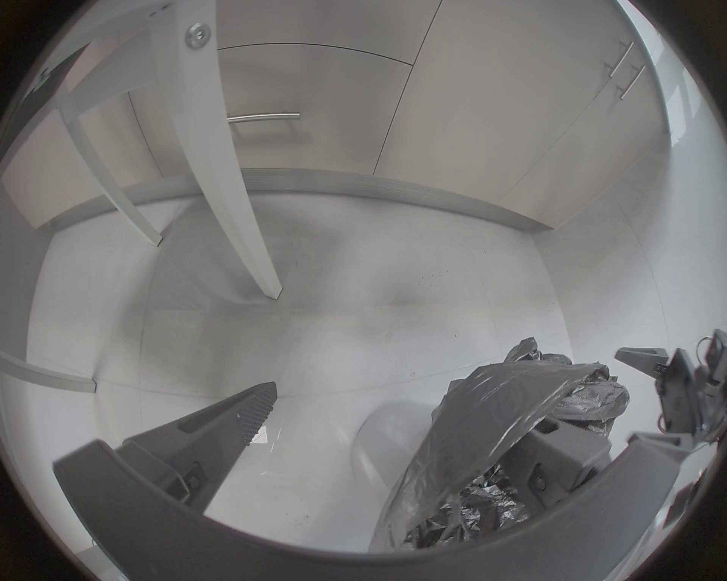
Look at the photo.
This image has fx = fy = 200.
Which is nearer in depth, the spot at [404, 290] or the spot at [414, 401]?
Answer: The spot at [414, 401]
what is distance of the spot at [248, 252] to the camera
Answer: 19.5 centimeters
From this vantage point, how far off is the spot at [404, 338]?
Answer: 37.8 centimeters
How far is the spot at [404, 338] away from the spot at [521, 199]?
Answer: 53.7 centimeters
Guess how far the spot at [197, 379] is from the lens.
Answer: 25.6 centimeters
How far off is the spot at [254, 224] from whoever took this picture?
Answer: 17.7 centimeters
